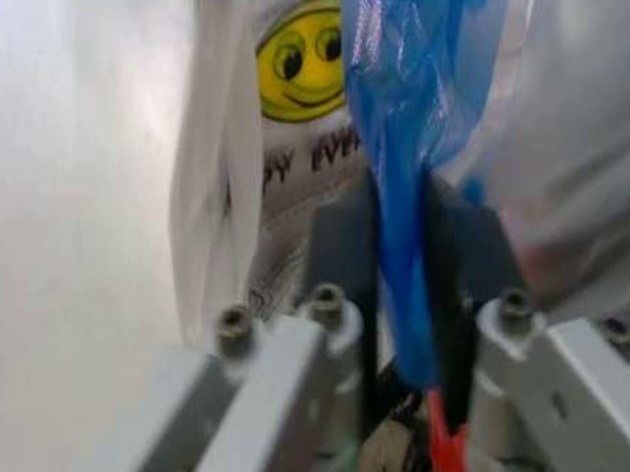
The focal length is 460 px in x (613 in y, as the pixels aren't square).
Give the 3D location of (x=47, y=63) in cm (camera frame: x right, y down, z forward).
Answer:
(-15.4, -7.5, 27.6)

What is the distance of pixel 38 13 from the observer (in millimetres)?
267

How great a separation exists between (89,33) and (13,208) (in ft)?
0.295

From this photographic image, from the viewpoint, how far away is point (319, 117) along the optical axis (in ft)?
1.192

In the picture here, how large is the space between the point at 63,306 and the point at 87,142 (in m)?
0.085

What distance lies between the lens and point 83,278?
0.323 m

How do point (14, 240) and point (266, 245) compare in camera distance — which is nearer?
point (14, 240)

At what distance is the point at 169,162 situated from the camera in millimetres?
332

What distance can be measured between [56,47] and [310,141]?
17.3 cm

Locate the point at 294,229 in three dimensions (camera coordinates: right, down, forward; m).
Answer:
(-0.016, -0.005, 0.396)

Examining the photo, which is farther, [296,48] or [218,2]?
[296,48]

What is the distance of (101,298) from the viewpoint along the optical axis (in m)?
0.333

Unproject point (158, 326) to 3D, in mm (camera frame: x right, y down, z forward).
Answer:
(-117, 51, 364)

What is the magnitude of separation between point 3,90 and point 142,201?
9.2cm

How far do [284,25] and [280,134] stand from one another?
0.201 feet

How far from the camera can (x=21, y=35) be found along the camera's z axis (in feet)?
0.871

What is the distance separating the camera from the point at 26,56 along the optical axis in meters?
0.269

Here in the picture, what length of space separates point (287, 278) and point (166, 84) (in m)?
0.160

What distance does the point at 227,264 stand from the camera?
34.6cm

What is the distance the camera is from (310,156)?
371 mm
